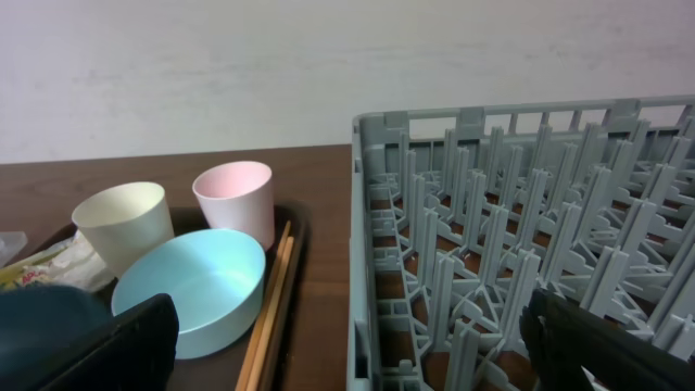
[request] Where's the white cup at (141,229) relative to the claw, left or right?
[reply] Left, judging by the image.
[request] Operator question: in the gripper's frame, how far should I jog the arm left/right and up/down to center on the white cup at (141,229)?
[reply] To line the gripper up with the white cup at (141,229) in its own frame, it should move 17.9 centimeters left and 8.5 centimeters down.
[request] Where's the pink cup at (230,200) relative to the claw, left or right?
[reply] Left, judging by the image.
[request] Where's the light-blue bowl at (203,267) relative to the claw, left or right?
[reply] Left, judging by the image.
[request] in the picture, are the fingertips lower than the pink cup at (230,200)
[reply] Yes.
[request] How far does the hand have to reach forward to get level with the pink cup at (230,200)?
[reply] 21.3 centimeters more.
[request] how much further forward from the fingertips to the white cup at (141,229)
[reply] Around 19.4 centimeters forward.
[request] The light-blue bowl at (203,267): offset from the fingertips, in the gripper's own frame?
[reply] Move 13.5 centimeters left, 13.2 centimeters down and 20.3 centimeters forward.
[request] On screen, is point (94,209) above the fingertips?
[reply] Yes.
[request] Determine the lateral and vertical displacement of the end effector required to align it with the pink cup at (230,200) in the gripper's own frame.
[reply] The in-plane displacement from the gripper axis to the pink cup at (230,200) amounts to 10.3 centimeters left and 6.5 centimeters down.
